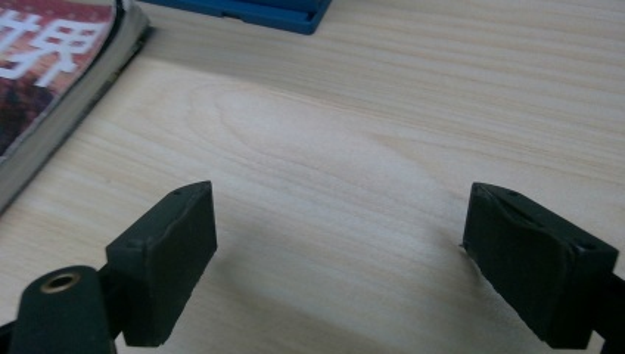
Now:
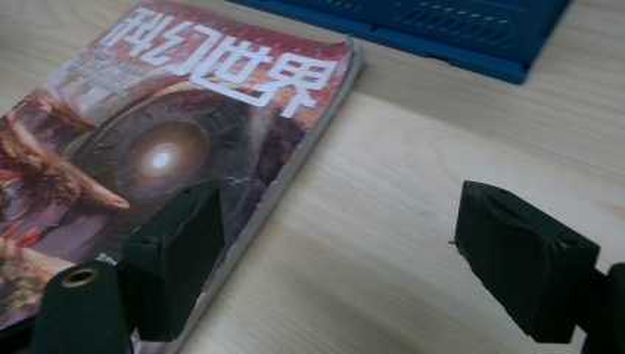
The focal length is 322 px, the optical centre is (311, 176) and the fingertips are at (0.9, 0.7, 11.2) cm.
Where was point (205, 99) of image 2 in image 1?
out of view
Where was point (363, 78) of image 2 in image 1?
[152, 43]
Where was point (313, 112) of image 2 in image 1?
[69, 77]
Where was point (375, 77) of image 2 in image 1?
[166, 41]
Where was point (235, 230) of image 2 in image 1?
out of view
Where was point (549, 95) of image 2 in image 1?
[335, 41]
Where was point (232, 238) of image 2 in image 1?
out of view
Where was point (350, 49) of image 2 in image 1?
[120, 7]
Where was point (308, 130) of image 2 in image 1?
[57, 95]
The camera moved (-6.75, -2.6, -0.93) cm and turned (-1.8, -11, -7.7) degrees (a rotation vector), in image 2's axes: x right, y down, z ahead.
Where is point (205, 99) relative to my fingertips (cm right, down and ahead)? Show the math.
In image 1: out of view, so can't triangulate
Depth ~ 17.9 cm
Right of the camera = (x - centre x) * depth / focal length = (205 - 311) * 17.9 / 322 = -5.9 cm
Down from the camera = (y - centre y) * depth / focal length = (99 - 176) * 17.9 / 322 = -4.3 cm
From the fingertips = (right, down, depth) - fingertips = (-5.9, -4.3, 17.9) - (0.9, 0.7, 11.2) = (-6.8, -5.0, 6.7) cm
Would closing now pinch that exact spot? no
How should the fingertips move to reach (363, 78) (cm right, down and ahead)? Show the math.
In image 1: (152, 43)
Lens distortion: small
With the camera's turn undone = (152, 43) rotated by (1.8, 11, 7.7) degrees = (240, 25)
Disparity in x = 240 - 363 = -123 px
Pixels from centre = 240 - 311 = -71 px
Depth = (focal length * move right - pixels from centre * move ahead) / disparity = (322 * (-6.75) - (-71) * (-0.93)) / (-123) = (-2173.5 - 66.03) / (-123) = -2239.53 / (-123) = 18.2 cm
Right of the camera = (x - centre x) * depth / focal length = (363 - 311) * 18.2 / 322 = 2.9 cm
Down from the camera = (y - centre y) * depth / focal length = (78 - 176) * 18.2 / 322 = -5.5 cm
From the fingertips = (right, down, depth) - fingertips = (2.9, -5.5, 18.2) - (0.9, 0.7, 11.2) = (2.0, -6.2, 7.0) cm
Would closing now pinch that exact spot? no
